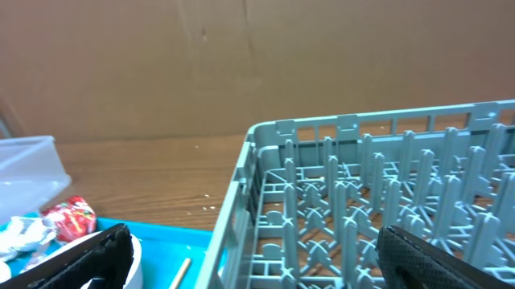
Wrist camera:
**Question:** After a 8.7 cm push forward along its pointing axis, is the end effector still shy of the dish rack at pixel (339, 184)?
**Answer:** yes

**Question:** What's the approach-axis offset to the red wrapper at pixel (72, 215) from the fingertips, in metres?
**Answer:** 0.234 m

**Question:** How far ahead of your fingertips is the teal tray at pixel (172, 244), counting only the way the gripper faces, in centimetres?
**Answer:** 18.6 cm

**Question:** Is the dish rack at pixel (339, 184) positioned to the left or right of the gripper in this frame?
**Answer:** right

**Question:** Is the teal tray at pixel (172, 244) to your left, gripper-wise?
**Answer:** yes

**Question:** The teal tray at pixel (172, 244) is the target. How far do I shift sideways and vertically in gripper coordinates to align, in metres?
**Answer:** 0.111 m to the left, 0.195 m down

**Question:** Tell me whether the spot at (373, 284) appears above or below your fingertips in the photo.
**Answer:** below

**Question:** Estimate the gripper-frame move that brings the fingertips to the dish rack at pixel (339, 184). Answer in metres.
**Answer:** 0.084 m to the right, 0.076 m down, 0.151 m forward

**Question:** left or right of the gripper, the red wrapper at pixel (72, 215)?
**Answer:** left

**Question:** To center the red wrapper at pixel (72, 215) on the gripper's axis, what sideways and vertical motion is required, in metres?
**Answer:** 0.275 m to the left, 0.189 m down

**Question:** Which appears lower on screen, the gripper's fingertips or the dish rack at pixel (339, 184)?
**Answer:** the gripper's fingertips

